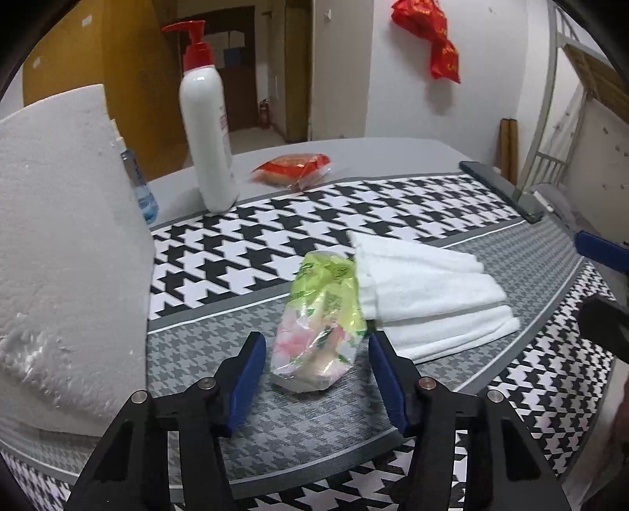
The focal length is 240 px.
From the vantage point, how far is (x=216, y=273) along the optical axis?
172mm

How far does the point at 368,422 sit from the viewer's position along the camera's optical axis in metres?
0.105

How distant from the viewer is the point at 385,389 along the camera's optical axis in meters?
0.088

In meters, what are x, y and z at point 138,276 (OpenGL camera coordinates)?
(-0.129, -0.002, -0.142)

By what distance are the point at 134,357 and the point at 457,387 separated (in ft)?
0.628

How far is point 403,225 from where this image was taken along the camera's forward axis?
0.213 metres

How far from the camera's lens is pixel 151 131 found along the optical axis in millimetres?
1216

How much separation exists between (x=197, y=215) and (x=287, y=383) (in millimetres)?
195

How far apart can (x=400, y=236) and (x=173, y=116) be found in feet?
9.267

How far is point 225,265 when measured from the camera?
0.583ft

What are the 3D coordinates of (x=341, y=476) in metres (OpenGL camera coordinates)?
(0.012, -0.098, -0.086)

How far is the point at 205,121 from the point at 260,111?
11.466 feet

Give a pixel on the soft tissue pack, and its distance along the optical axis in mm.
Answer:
(320, 326), 109 mm

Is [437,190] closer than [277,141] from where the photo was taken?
Yes

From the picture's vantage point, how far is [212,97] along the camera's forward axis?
0.478 ft

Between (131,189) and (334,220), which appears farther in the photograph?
(334,220)

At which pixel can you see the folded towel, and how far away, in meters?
(428,298), 0.132 meters

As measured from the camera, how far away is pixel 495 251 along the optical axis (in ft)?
0.635

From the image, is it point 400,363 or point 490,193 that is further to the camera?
point 490,193
